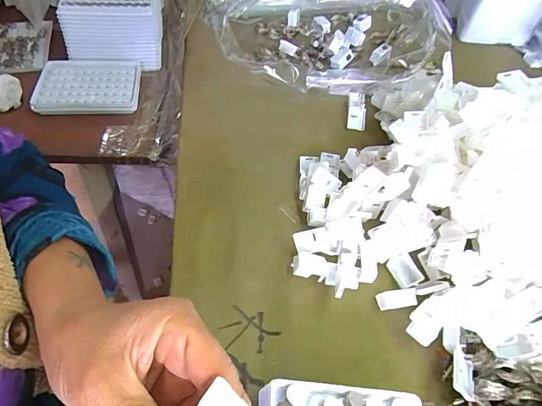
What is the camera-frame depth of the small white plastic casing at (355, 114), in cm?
45.5
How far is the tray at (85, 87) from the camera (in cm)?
52.1
